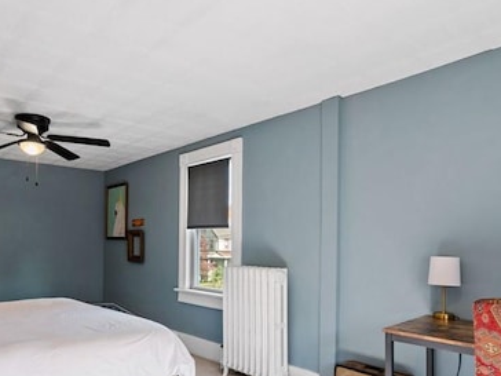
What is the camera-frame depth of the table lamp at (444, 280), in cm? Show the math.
Edges: (445, 256), (445, 322)
Physical size parallel to the image plane ~ 39.0 cm
Apparent size = 322 - 256 = 66 px
Focal length ~ 410 px
Distance from the camera = focal length * physical size / apparent size = 410 * 39.0 / 66 = 242.3 cm
